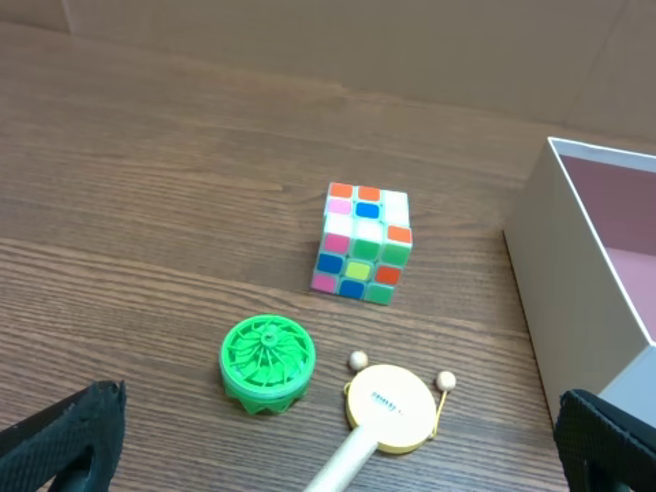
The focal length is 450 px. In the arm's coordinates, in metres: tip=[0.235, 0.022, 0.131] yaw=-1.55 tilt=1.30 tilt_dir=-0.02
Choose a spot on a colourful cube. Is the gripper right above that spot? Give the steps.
Colourful cube: pixel (364, 243)
Spot straight below the gripper: below the image
Gap right in the image ≈ 0.026 m
Gap up in the image ≈ 0.158 m
Image right, in the arm's axes = (cos(yaw), sin(yaw)) = (cos(-1.55), sin(-1.55)) = (0.021, -1.000)
Image up, in the arm's axes = (-sin(yaw), cos(yaw)) = (1.000, 0.021)
Move = gap right * image right + gap up * image up = 0.026 * (0.021, -1.000) + 0.158 * (1.000, 0.021) = (0.159, -0.023) m
Target = tip + move = (0.235, 0.022) + (0.159, -0.023) = (0.394, -0.001) m
Distance to move = sqrt(0.159^2 + (-0.023)^2) = 0.161 m
Lined up (within 0.02 m)? 0.161 >= 0.02, so no
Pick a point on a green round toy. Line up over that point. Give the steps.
Green round toy: pixel (267, 362)
Spot straight below the gripper: below the image
Gap right in the image ≈ -0.023 m
Gap up in the image ≈ 0.089 m
Image right, in the arm's axes = (cos(yaw), sin(yaw)) = (cos(-1.55), sin(-1.55)) = (0.021, -1.000)
Image up, in the arm's axes = (-sin(yaw), cos(yaw)) = (1.000, 0.021)
Move = gap right * image right + gap up * image up = -0.023 * (0.021, -1.000) + 0.089 * (1.000, 0.021) = (0.089, 0.025) m
Target = tip + move = (0.235, 0.022) + (0.089, 0.025) = (0.324, 0.047) m
Distance to move = sqrt(0.089^2 + 0.025^2) = 0.092 m
Lined up to begin with (within 0.02 m)? 0.092 >= 0.02, so no
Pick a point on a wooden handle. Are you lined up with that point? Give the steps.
Wooden handle: pixel (345, 461)
Spot straight below the gripper: below the image
Gap right in the image ≈ 0.021 m
Gap up in the image ≈ 0.043 m
Image right, in the arm's axes = (cos(yaw), sin(yaw)) = (cos(-1.55), sin(-1.55)) = (0.021, -1.000)
Image up, in the arm's axes = (-sin(yaw), cos(yaw)) = (1.000, 0.021)
Move = gap right * image right + gap up * image up = 0.021 * (0.021, -1.000) + 0.043 * (1.000, 0.021) = (0.043, -0.020) m
Target = tip + move = (0.235, 0.022) + (0.043, -0.020) = (0.278, 0.002) m
Distance to move = sqrt(0.043^2 + (-0.020)^2) = 0.047 m
Lined up (within 0.02 m)? 0.047 >= 0.02, so no
